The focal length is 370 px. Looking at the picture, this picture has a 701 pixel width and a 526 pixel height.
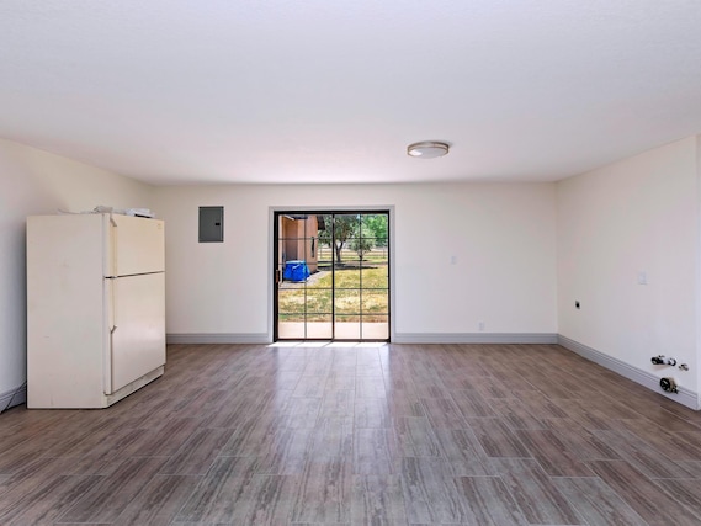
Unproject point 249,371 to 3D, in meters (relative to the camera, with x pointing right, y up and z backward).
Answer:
(-1.17, -1.26, -4.32)

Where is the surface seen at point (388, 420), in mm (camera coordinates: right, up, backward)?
(313, -1285, -3011)

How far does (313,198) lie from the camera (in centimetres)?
552

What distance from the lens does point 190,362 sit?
15.4 feet

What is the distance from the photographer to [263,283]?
5.56 m

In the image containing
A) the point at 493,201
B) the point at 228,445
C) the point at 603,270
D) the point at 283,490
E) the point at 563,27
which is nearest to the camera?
the point at 563,27

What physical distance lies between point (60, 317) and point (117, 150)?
164 cm

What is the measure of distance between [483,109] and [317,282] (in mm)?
3724

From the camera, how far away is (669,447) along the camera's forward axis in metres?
2.54

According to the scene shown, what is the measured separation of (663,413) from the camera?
3099mm

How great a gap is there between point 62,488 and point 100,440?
1.95 ft

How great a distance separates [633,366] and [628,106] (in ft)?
9.21

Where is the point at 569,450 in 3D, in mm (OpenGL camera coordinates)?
(1509, -1287, -2523)

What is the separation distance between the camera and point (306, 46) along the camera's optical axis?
1781 mm

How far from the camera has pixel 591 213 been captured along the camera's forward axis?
15.0 feet

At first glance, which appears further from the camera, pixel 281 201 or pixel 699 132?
pixel 281 201

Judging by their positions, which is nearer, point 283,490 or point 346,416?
point 283,490

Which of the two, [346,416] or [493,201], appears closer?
[346,416]

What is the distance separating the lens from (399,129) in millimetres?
3022

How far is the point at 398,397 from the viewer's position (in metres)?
3.51

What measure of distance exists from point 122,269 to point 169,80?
2.08 metres

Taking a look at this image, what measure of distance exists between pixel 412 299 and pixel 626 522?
3.79 metres

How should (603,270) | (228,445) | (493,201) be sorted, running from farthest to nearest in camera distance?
(493,201) → (603,270) → (228,445)
